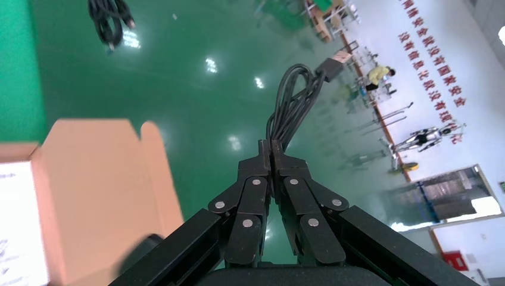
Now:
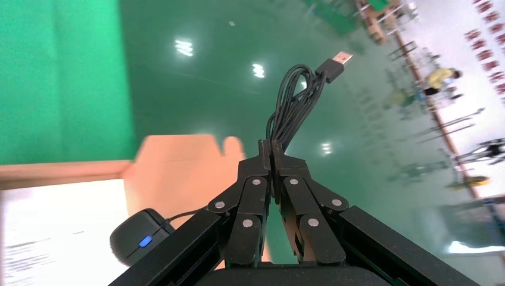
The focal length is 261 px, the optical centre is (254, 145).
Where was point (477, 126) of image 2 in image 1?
[408, 118]
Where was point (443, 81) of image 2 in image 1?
[382, 78]
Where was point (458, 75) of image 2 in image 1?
[393, 73]
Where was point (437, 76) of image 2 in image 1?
[376, 73]
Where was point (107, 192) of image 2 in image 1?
[13, 175]
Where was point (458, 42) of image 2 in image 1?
[393, 43]
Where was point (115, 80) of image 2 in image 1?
[25, 66]
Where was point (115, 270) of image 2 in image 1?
[21, 247]
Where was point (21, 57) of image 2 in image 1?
out of view
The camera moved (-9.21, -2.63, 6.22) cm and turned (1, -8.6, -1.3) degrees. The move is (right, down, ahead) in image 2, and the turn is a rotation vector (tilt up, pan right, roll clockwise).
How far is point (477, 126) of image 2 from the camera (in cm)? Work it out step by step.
In image 1: (408, 118)
Lens distortion: small
Without the rotation = (408, 118) rotated by (-1, 8.6, 1.3) degrees = (467, 124)
Disparity in x = 467 - 477 = -10 px
Pixels from centre = 467 - 254 = 213 px
Depth = (focal length · move right - pixels from centre · move ahead) / disparity = (261 · (-9.21) - 213 · 6.22) / (-10) = (-2403.81 - 1324.86) / (-10) = -3728.67 / (-10) = 372.9 cm
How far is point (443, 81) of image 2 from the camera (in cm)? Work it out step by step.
In image 1: (382, 78)
Lens distortion: small
Without the rotation = (382, 78) rotated by (-1, 8.6, 1.3) degrees = (436, 81)
Disparity in x = 436 - 443 = -7 px, too small to triangulate
Depth by eye ≈ 394.1 cm
